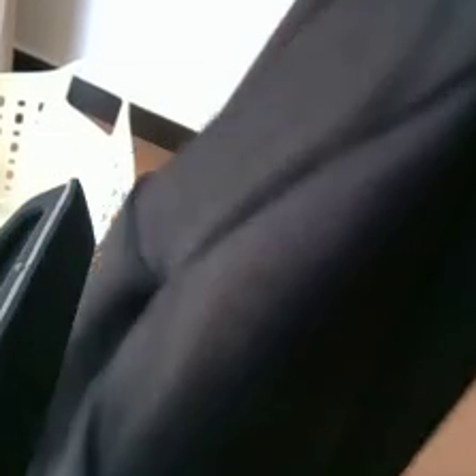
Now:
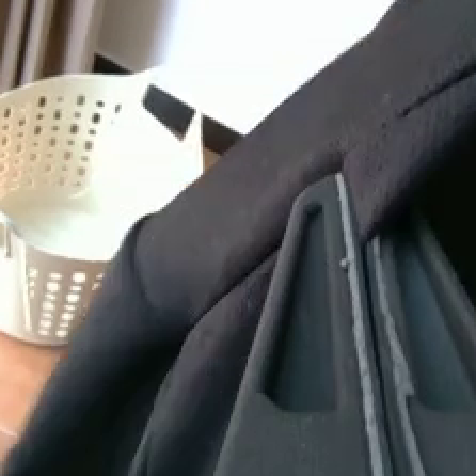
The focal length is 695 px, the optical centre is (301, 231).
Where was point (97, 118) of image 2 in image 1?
[19, 118]
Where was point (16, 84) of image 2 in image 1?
out of view
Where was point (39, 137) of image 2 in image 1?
out of view
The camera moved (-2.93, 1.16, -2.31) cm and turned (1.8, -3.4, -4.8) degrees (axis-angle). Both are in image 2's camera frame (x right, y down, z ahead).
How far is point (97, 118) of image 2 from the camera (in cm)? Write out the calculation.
In image 1: (19, 118)
Lens distortion: small
Corrected for the turn = (19, 118) rotated by (-1.8, 3.4, 4.8) degrees = (76, 122)
Parallax in x = 76 - 97 = -21 px
Pixels from centre = 76 - 301 = -225 px
Depth = (focal length * move right - pixels from centre * move ahead) / parallax = (695 * (-2.93) - (-225) * (-2.31)) / (-21) = (-2036.35 - 519.75) / (-21) = -2556.1 / (-21) = 121.7 cm
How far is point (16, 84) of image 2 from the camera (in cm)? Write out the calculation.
In image 1: out of view, so can't triangulate
Depth by eye ~ 140.5 cm
